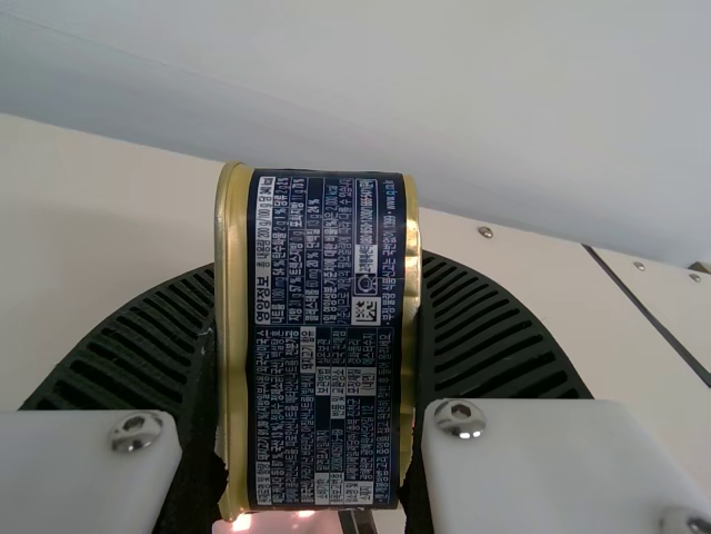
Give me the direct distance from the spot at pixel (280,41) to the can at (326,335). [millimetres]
247 mm
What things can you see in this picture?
A labelled can, dark ribbed gripper fingers, white gripper parts, screws, a pale surface
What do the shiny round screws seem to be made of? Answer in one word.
Metal
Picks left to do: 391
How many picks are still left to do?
391 picks
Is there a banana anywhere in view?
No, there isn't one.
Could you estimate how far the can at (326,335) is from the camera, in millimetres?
100 mm
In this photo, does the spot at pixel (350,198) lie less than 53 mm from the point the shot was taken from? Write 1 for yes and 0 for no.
0
